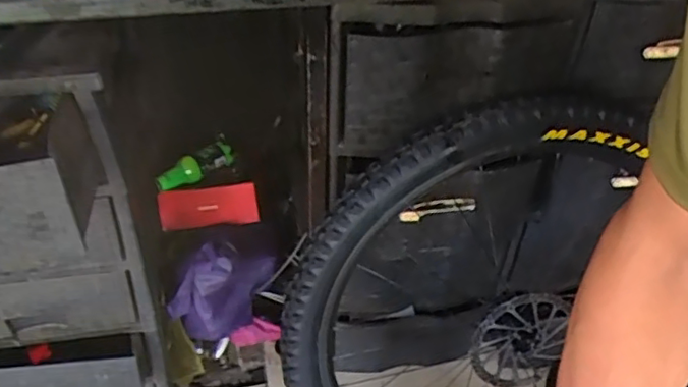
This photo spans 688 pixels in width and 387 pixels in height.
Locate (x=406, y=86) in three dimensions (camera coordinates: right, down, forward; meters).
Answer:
(0.083, -0.142, 0.811)

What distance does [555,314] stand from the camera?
3.031 feet

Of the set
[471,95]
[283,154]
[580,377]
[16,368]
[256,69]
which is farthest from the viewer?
[283,154]

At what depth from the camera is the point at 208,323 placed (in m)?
1.159

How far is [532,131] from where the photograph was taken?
81.0 cm

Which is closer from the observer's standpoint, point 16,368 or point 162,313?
point 16,368

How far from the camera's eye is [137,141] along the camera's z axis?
135.3cm

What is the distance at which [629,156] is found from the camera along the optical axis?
0.857 metres

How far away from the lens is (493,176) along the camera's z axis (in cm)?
89.8

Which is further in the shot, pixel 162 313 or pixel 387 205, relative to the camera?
pixel 162 313

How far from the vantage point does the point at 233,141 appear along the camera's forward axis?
144.5cm

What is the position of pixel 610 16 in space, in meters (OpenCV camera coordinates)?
(0.356, -0.236, 0.820)

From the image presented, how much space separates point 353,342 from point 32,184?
27.35 inches

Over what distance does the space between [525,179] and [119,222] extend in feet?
1.989

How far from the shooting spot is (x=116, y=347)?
1055 millimetres

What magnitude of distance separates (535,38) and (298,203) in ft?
2.298

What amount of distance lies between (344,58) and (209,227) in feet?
1.894

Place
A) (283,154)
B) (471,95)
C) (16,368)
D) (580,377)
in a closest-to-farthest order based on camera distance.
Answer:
1. (580,377)
2. (471,95)
3. (16,368)
4. (283,154)

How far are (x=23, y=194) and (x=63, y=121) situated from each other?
0.521 ft

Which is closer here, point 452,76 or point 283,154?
point 452,76

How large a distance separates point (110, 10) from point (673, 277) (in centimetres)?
58.9

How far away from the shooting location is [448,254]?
1089 millimetres

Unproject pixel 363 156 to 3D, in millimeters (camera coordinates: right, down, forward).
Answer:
(29, -55, 909)
